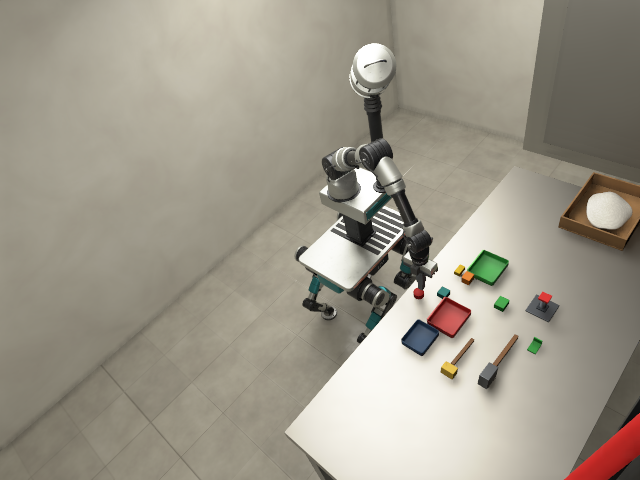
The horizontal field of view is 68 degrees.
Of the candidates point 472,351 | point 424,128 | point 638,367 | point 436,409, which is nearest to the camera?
point 436,409

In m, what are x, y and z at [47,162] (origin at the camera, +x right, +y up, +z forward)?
(-1.309, 0.372, 2.265)

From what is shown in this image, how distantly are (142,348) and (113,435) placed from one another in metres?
0.55

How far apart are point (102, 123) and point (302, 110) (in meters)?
1.46

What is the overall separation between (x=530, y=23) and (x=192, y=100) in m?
2.20

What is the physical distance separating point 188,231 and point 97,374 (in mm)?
1044

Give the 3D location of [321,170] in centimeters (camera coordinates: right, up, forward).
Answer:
(1.2, 56.7, 384.5)

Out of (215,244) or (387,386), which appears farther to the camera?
(215,244)

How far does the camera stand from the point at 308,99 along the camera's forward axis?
11.185 ft

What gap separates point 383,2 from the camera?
3.59 metres

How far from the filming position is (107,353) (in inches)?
117.26

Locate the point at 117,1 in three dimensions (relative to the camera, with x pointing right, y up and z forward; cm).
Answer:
(-95.0, 111.9, 221.3)

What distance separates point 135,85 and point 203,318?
1468 millimetres

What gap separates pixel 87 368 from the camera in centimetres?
291.1

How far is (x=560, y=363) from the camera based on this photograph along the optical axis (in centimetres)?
166.3

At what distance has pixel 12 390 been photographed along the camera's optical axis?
8.527ft

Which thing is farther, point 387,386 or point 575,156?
point 575,156

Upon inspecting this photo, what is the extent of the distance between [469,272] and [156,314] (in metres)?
2.12

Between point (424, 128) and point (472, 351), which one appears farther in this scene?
point (424, 128)

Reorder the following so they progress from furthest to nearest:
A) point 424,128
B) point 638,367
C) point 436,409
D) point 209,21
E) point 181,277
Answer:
point 424,128, point 181,277, point 209,21, point 638,367, point 436,409

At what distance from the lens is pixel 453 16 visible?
337.0 cm

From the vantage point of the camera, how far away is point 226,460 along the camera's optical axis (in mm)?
2411

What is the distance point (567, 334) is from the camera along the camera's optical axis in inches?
68.16
